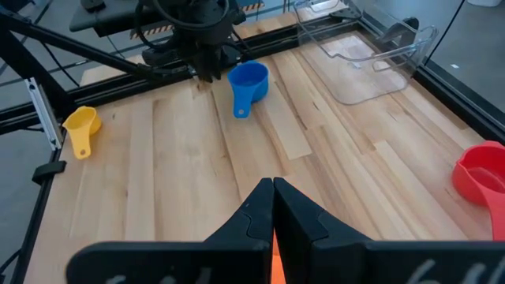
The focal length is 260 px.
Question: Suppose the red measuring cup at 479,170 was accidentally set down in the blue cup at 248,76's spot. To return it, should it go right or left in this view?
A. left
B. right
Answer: B

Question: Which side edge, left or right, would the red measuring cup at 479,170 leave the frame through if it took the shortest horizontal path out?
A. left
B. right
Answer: B

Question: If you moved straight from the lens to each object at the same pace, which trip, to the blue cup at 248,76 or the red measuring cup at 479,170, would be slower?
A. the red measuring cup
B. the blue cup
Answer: B

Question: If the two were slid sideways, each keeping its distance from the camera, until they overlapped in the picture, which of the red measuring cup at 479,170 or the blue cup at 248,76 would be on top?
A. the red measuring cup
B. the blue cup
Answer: A

